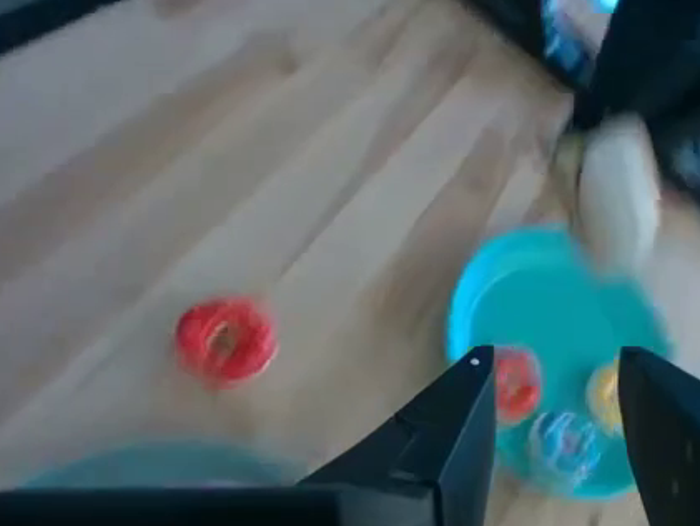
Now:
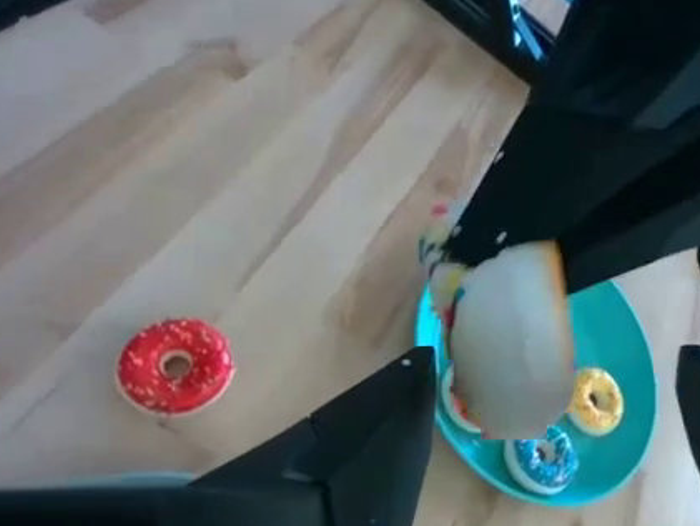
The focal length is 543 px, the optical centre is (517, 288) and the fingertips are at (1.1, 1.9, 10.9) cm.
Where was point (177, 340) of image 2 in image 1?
[228, 314]
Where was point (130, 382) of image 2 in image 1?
[186, 349]
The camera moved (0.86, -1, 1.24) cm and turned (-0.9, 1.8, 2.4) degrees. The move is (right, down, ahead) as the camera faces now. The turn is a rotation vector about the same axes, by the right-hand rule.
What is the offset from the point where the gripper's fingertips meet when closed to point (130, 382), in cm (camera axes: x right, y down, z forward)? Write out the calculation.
Same point in image 1: (186, 349)
Lens distortion: small
Corrected for the turn = (186, 349) rotated by (0.9, -1.8, -2.4) degrees = (166, 356)
Parallax in x = 166 − 130 = 36 px
Pixels from centre = 166 − 517 = -351 px
Depth = (focal length × move right − pixels from centre × move ahead) ÷ parallax = (543 × 0.86 − (-351) × 1.24) ÷ 36 = (466.98 − (-435.24)) ÷ 36 = 902.22 ÷ 36 = 25.1 cm
Right of the camera ≈ -18.2 cm
Down from the camera ≈ 4.4 cm
Offset = (right, down, depth) − fingertips = (-18.2, 4.4, 25.1) − (1.1, 1.9, 10.9) = (-19.3, 2.5, 14.2) cm
Between the fingers? no
